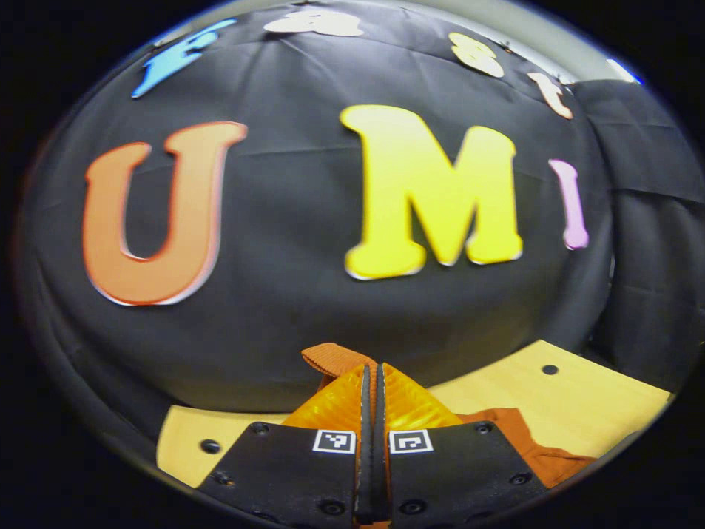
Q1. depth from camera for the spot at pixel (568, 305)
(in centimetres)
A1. 49.9

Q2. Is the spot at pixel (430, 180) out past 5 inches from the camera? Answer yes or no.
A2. Yes

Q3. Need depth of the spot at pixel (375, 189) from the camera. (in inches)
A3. 12.1

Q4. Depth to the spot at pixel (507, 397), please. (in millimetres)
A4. 351

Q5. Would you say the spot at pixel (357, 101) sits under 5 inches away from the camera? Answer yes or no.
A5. No

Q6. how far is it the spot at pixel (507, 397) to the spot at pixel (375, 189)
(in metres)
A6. 0.535

